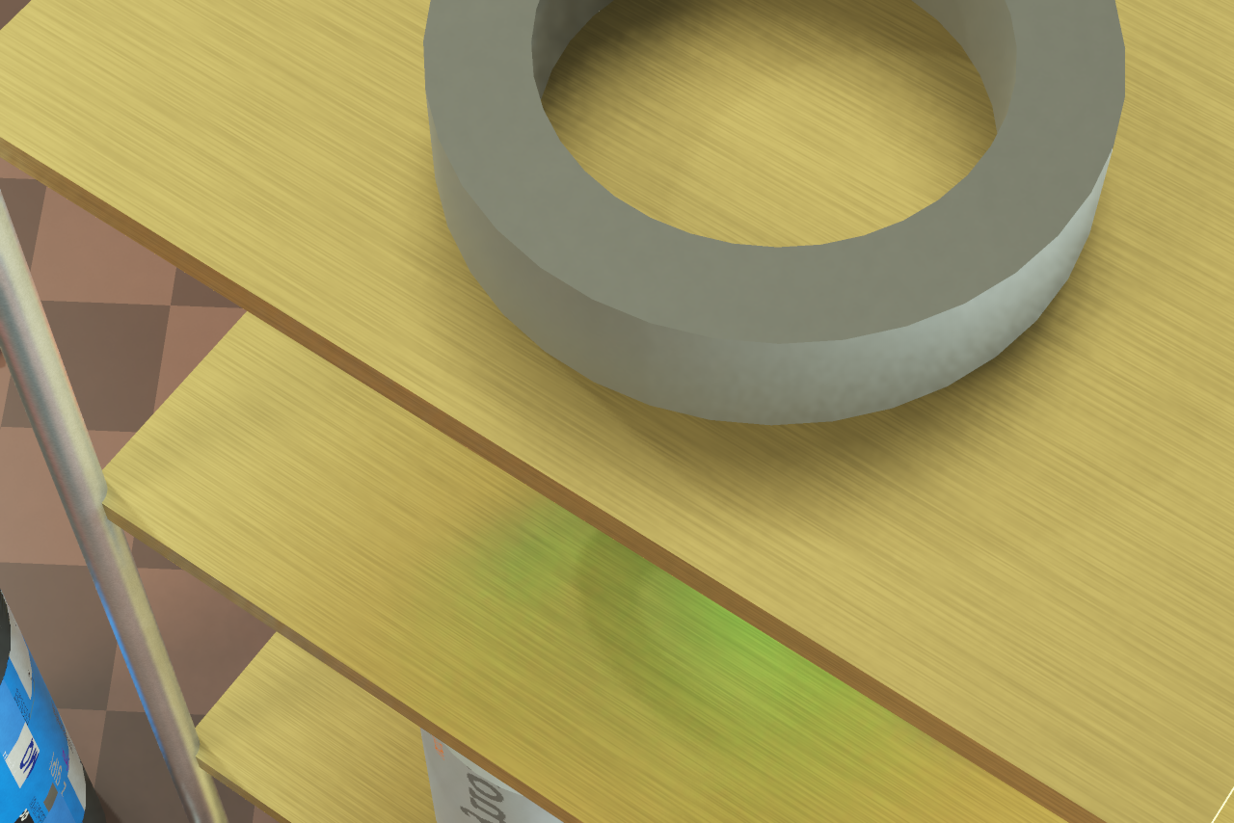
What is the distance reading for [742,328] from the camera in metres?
0.384

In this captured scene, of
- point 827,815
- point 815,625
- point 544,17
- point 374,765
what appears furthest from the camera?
point 374,765

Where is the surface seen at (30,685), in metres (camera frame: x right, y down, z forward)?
(-0.159, 0.074, 0.709)

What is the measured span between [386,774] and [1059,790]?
0.325 meters

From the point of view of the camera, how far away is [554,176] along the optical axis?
1.305 ft

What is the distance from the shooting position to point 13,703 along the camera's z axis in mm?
694

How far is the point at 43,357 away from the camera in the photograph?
1.646 feet

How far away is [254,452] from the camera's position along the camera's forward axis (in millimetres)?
561

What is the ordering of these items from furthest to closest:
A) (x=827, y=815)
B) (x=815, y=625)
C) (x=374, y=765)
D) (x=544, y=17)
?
(x=374, y=765) → (x=827, y=815) → (x=544, y=17) → (x=815, y=625)

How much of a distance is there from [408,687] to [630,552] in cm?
5.5

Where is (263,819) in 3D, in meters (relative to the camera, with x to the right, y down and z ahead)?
(-0.111, 0.128, 0.821)

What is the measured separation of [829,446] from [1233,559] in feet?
0.206

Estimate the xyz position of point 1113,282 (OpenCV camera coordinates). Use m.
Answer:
(0.079, -0.020, 0.416)

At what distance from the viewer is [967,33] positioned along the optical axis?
43.6 cm

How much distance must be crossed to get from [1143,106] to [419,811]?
311 millimetres

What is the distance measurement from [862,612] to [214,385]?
222 millimetres

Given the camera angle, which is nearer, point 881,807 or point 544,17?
point 544,17

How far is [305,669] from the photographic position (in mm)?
687

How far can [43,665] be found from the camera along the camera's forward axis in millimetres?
848

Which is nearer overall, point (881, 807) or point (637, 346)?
point (637, 346)

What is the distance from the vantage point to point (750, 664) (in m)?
0.535

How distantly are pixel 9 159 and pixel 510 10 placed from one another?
0.090m

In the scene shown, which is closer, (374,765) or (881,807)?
(881,807)
